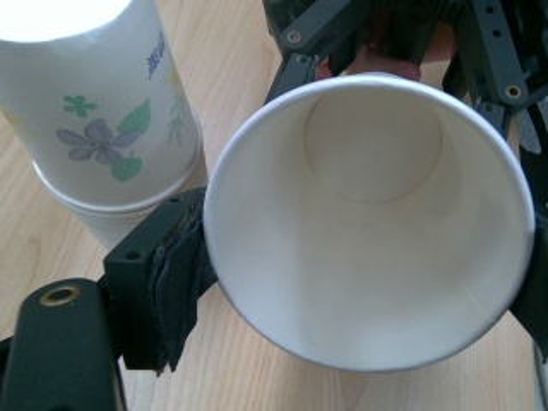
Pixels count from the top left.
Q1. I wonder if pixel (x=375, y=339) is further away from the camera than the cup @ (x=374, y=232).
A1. No.

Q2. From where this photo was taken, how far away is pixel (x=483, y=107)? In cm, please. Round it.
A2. 12 cm from the camera.

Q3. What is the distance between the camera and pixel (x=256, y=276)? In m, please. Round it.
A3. Looks like 0.10 m.

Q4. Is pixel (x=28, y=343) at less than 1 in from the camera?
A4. No.

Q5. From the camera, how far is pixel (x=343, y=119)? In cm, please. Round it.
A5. Around 14 cm.

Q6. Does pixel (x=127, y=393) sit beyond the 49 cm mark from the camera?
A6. No.

